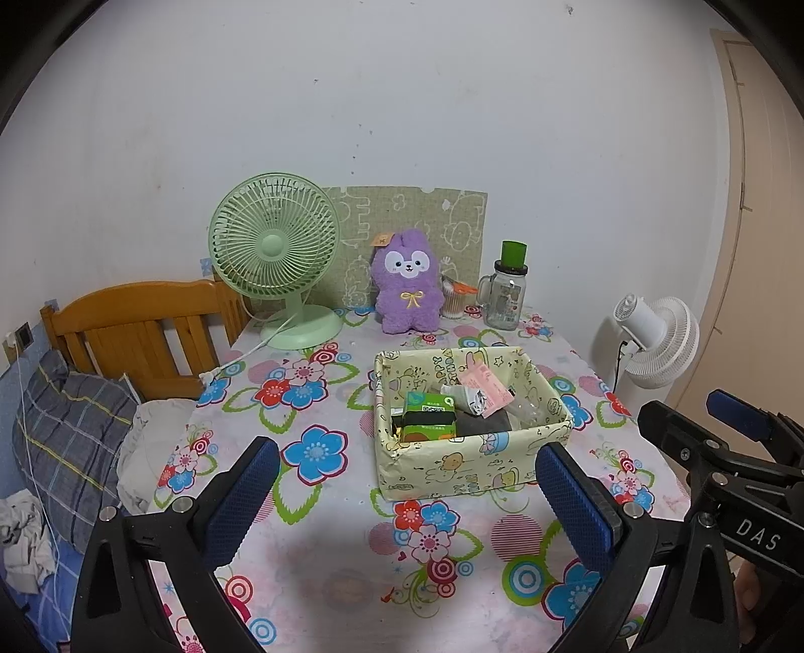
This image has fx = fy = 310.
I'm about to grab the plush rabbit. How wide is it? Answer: 12.9 cm
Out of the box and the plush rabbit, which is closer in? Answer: the box
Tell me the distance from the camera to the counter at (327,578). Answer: 22.5 cm
